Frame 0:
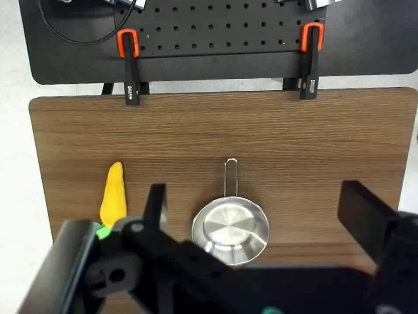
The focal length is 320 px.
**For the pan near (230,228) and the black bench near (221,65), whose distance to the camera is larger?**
The pan.

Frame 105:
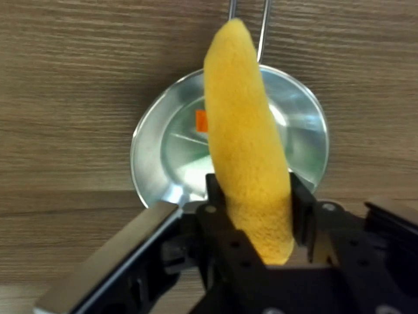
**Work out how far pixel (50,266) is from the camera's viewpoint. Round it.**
11 inches.

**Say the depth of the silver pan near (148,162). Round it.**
9 inches.

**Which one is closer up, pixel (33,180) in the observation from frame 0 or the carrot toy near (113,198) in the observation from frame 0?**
The carrot toy near (113,198) in the observation from frame 0.

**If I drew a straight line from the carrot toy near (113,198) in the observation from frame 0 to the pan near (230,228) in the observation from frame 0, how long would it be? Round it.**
9 inches.

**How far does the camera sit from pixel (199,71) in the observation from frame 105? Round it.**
8 inches.

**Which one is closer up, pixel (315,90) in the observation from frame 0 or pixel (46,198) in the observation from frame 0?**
Pixel (315,90) in the observation from frame 0.

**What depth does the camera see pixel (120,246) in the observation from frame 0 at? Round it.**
4 inches.

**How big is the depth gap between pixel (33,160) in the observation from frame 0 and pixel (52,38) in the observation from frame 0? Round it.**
31 inches.

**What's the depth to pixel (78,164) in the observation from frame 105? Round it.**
9 inches.

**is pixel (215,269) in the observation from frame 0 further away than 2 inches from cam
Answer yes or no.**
Yes.

